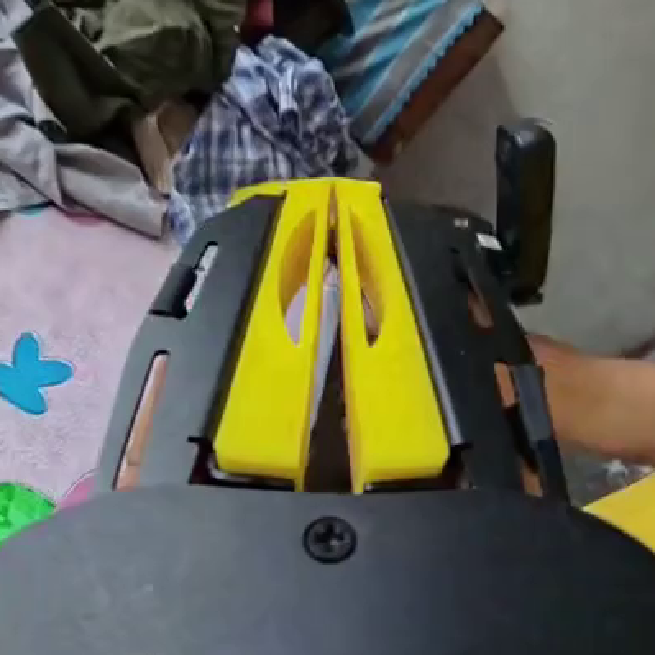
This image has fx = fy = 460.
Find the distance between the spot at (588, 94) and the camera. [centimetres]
Somewhere near 185.5 centimetres.
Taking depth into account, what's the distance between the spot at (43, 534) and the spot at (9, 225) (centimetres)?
About 63.8 centimetres apart.
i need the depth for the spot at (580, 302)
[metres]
That's 2.665 metres.
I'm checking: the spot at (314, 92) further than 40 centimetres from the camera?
Yes.
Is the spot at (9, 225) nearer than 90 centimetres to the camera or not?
Yes.
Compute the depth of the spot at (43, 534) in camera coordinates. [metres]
Maybe 0.054 metres.
